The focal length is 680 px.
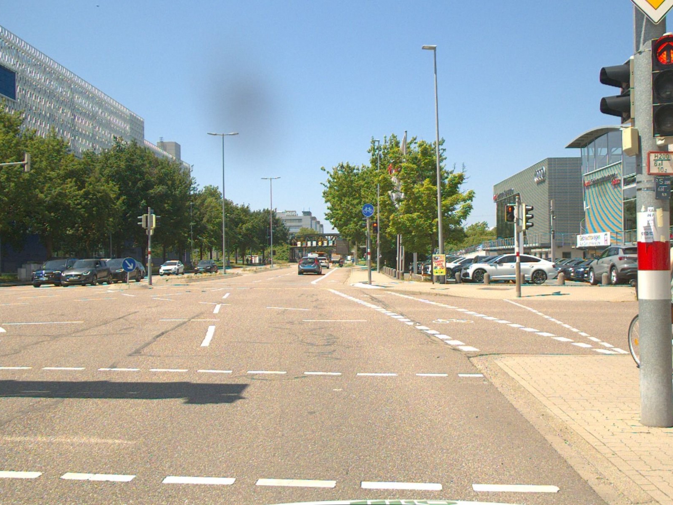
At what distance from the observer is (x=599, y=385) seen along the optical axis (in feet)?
24.7

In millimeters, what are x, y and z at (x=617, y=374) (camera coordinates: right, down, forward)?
(3447, 1427, 8184)

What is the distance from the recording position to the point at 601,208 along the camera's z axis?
5834 centimetres

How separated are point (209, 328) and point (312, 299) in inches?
345

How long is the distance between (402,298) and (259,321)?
25.5 feet

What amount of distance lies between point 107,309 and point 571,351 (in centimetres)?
1264

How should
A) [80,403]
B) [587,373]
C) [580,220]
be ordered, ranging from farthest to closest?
[580,220]
[587,373]
[80,403]

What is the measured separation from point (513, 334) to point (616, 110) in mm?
6607

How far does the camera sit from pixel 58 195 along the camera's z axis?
57108 millimetres

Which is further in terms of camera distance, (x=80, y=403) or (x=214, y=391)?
(x=214, y=391)

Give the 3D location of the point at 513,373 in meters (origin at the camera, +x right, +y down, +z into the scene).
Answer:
(2.23, 1.44, 8.45)

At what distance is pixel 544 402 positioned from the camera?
6.83 m

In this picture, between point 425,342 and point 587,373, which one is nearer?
point 587,373

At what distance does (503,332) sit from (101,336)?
7291 mm

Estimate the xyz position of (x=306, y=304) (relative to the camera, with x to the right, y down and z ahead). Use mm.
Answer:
(-861, 1436, 19885)

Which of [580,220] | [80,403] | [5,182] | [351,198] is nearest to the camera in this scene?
[80,403]

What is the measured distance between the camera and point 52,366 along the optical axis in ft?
29.7

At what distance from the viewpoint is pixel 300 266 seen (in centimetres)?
5573

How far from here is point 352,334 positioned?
12410 mm

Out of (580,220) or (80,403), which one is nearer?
(80,403)

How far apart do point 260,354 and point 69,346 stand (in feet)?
10.4

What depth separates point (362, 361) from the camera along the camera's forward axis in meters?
9.35

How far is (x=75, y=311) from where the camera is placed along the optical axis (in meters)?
17.8
